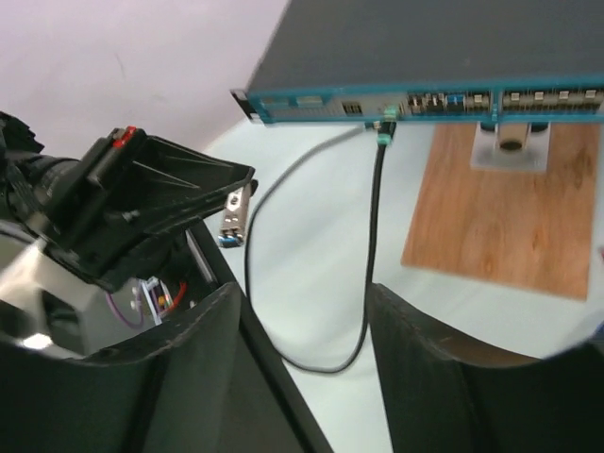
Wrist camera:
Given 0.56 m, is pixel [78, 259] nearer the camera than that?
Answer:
Yes.
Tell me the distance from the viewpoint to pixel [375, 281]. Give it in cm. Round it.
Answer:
52 cm or so.
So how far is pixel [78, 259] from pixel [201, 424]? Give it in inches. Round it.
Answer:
About 8 in, straight-line.
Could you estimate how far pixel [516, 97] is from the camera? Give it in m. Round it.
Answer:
Somewhere near 0.28 m.
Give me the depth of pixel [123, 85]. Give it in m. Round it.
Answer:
The camera is 0.72 m from pixel [123, 85].
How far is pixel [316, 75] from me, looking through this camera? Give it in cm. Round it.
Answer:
Approximately 32 cm.
